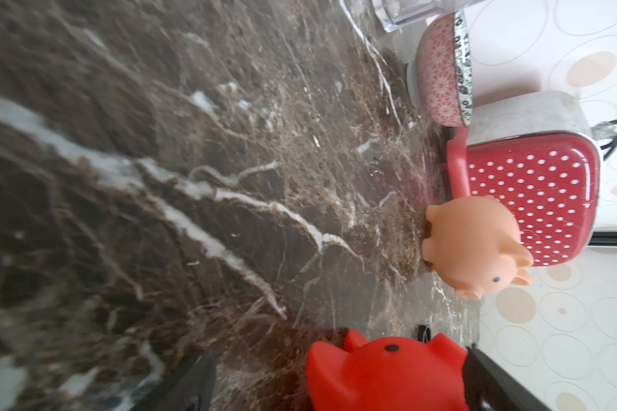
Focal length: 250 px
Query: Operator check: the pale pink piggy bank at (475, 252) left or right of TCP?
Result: right
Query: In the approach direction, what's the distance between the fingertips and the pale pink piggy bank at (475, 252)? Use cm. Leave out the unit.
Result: 17.1
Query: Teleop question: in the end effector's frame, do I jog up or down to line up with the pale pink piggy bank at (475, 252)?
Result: down
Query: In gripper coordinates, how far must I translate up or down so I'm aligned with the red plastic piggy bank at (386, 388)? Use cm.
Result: down: 2.7
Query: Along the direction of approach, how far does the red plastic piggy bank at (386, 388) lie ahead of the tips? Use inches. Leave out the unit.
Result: 0.3
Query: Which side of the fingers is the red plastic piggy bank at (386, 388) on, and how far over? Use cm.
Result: right: 2.2
